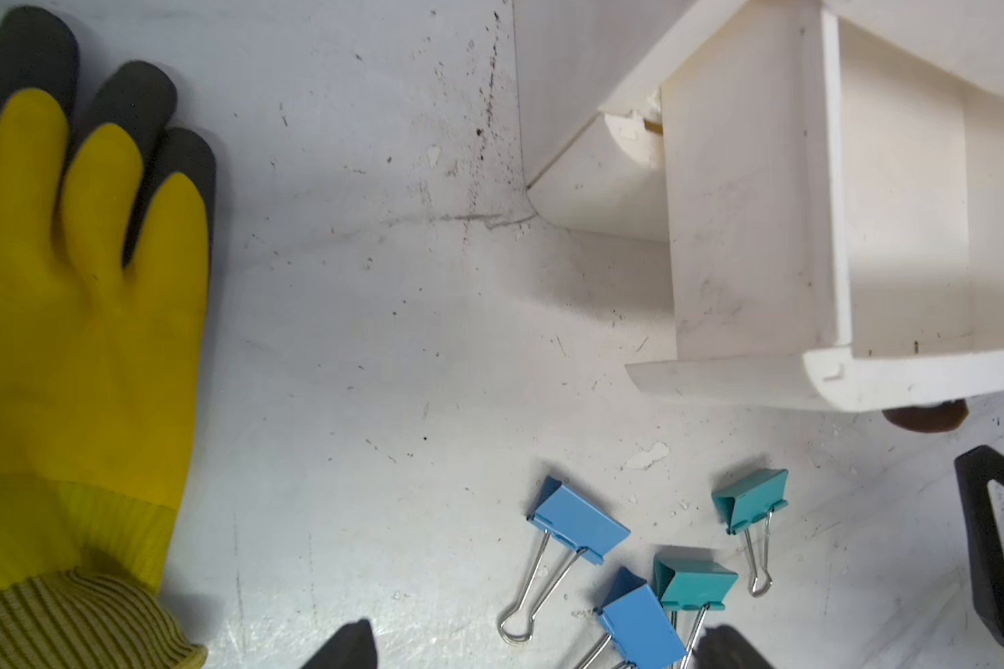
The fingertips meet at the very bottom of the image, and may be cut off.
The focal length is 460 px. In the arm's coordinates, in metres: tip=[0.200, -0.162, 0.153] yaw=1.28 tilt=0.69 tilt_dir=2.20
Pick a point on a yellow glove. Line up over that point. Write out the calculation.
Yellow glove: pixel (56, 267)
Spot straight below the gripper: (417, 523)
Offset right in the image ~ -0.123 m
Offset up in the image ~ 0.093 m
Image right, in the arm's axes = (cos(yaw), sin(yaw)) = (cos(1.28), sin(1.28)) = (0.287, 0.958)
Image up, in the arm's axes = (-sin(yaw), cos(yaw)) = (-0.958, 0.287)
Move = offset right * image right + offset up * image up = -0.123 * (0.287, 0.958) + 0.093 * (-0.958, 0.287) = (-0.124, -0.091) m
Target = tip + move = (0.200, -0.162) + (-0.124, -0.091) = (0.076, -0.253) m
Length of the move = sqrt((-0.124)**2 + (-0.091)**2) = 0.154 m
Lined up to begin with (within 0.02 m)? 0.154 >= 0.02, so no
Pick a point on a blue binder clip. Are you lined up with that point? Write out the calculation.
Blue binder clip: pixel (587, 532)
Spot straight below the gripper: (417, 523)
Offset right in the image ~ 0.088 m
Offset up in the image ~ -0.011 m
Image right, in the arm's axes = (cos(yaw), sin(yaw)) = (cos(1.28), sin(1.28)) = (0.287, 0.958)
Image up, in the arm's axes = (-sin(yaw), cos(yaw)) = (-0.958, 0.287)
Move = offset right * image right + offset up * image up = 0.088 * (0.287, 0.958) + (-0.011) * (-0.958, 0.287) = (0.036, 0.081) m
Target = tip + move = (0.200, -0.162) + (0.036, 0.081) = (0.236, -0.081) m
Length of the move = sqrt(0.036**2 + 0.081**2) = 0.089 m
Lined up (within 0.02 m)? 0.089 >= 0.02, so no
